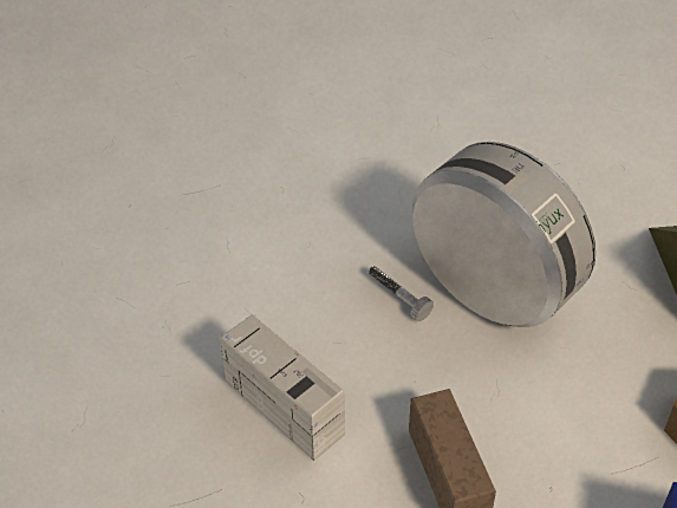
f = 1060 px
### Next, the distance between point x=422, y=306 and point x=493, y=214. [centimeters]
7

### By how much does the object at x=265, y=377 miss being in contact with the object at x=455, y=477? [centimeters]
3

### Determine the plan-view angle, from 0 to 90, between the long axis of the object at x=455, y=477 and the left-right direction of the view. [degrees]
73

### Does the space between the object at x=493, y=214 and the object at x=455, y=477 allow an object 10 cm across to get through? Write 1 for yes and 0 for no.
0

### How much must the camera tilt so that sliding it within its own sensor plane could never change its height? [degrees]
43

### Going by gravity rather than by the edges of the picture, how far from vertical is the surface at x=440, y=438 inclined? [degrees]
90

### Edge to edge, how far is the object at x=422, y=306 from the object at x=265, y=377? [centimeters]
7

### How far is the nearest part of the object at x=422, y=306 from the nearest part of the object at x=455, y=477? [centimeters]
6

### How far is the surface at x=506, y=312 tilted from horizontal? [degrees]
90

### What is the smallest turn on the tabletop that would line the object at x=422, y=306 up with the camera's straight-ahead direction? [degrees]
42

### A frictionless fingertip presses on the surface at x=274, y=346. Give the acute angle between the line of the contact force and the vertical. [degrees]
0

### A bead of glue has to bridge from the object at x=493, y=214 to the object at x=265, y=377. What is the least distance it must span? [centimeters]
9

